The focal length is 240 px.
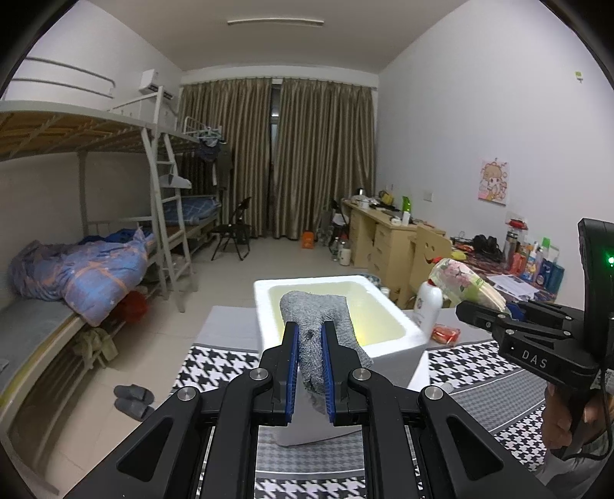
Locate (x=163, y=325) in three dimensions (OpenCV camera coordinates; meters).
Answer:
(-1.116, 0.443, 1.525)

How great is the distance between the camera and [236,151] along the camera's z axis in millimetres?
3293

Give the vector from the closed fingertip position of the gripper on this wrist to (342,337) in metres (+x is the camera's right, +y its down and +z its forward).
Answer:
(0.019, 0.005, 0.001)

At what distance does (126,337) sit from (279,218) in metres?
2.921

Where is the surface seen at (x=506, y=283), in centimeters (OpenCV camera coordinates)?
(90.9, 7.4, 80.7)

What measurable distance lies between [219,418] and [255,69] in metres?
4.354

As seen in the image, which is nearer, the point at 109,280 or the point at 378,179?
the point at 109,280

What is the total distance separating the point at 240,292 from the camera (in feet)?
7.020

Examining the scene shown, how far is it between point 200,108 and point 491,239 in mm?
4217

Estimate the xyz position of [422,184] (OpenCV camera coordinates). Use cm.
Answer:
(122.2, -89.1, 223.5)

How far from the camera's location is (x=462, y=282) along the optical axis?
0.563ft

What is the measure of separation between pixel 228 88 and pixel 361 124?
7.500ft

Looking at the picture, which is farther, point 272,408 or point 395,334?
point 395,334

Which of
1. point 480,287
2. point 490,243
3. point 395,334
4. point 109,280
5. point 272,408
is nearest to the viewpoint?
point 272,408

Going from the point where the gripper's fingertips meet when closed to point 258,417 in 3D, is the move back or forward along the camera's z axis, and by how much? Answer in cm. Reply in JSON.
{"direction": "back", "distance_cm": 6.9}

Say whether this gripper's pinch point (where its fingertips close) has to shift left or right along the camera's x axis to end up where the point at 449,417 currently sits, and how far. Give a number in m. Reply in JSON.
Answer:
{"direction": "right", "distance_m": 0.041}

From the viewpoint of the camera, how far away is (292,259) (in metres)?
3.014

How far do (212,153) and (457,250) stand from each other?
2.728 metres

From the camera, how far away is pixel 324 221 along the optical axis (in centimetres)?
346.1

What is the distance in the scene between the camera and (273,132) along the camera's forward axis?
340.4 cm

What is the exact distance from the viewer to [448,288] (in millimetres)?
184

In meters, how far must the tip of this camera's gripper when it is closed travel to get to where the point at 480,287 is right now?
0.149

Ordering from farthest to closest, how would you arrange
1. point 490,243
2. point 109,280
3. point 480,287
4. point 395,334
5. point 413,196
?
point 413,196, point 490,243, point 109,280, point 395,334, point 480,287

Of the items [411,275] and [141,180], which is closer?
[411,275]

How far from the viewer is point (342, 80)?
2.982 meters

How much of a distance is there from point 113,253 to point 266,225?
2923mm

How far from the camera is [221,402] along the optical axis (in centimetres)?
6.3
